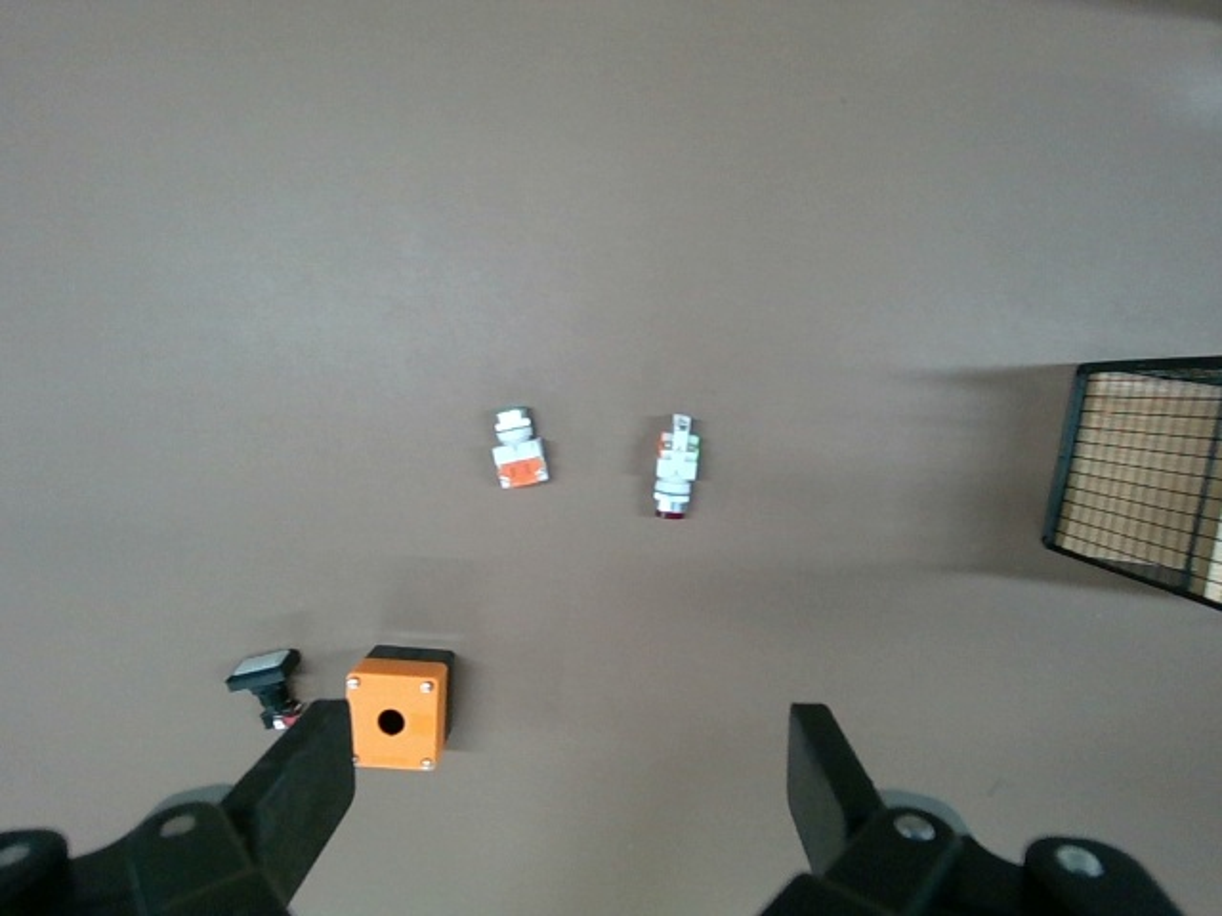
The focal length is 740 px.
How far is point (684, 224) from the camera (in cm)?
59.7
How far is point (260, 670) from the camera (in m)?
0.61
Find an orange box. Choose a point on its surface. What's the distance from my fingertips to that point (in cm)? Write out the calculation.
Where the fingertips would meet: pixel (570, 745), depth ~ 16.4 cm
Orange box: pixel (401, 686), depth ~ 57.5 cm
Ahead = object depth - fingertip depth = 57.5 - 16.4 = 41.1 cm
Right of the fingertips ~ -15.7 cm
Down from the fingertips ~ 10.9 cm
Total distance = sqrt(ahead**2 + right**2 + down**2) = sqrt(41.1**2 + (-15.7)**2 + 10.9**2) = 45.3 cm
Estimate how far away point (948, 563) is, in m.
0.63
